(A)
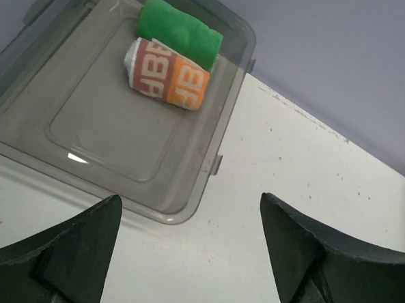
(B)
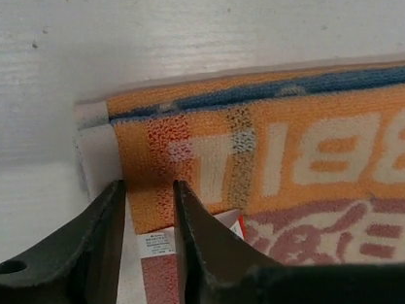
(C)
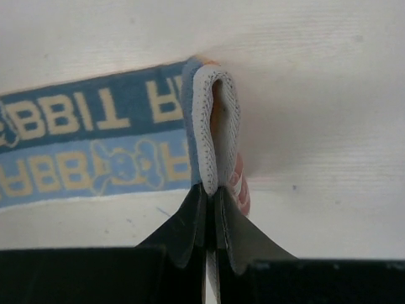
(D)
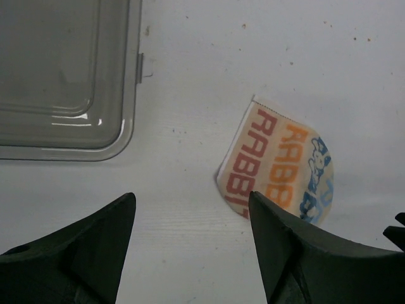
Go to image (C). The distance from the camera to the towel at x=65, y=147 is 359 mm.
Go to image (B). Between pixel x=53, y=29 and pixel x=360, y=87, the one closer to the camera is pixel x=53, y=29.
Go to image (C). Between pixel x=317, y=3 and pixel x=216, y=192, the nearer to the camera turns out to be pixel x=216, y=192.
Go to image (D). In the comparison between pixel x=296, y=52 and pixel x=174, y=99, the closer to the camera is pixel x=174, y=99.
